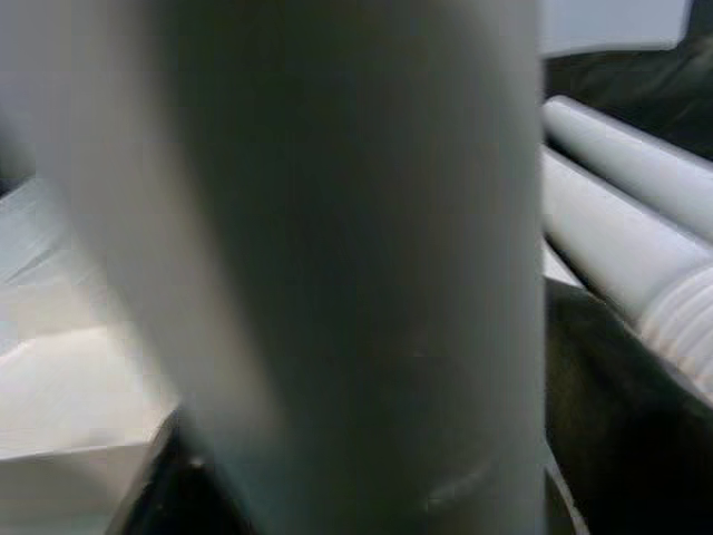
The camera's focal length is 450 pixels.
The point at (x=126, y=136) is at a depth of 7.2 centimeters.
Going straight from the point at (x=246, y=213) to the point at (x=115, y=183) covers 3.1 centimeters.
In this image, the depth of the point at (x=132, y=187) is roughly 7.5 centimeters.
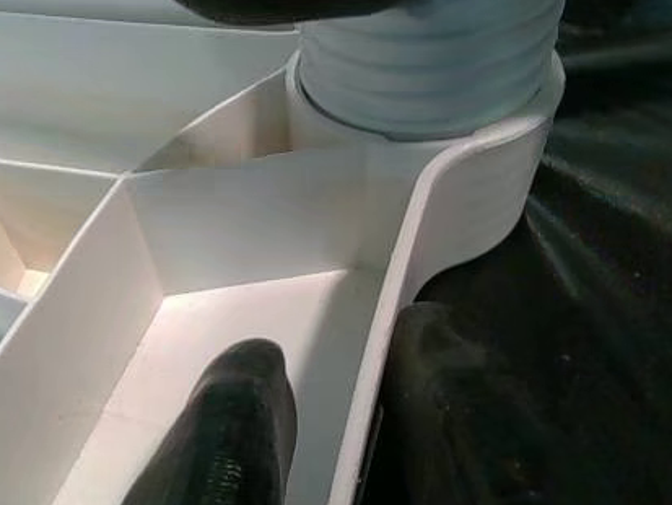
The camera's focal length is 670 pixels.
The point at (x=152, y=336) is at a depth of 14.6 centimeters.
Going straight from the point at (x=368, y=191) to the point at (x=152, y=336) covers 5.8 centimeters.
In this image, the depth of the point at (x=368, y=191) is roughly 13.4 centimeters.
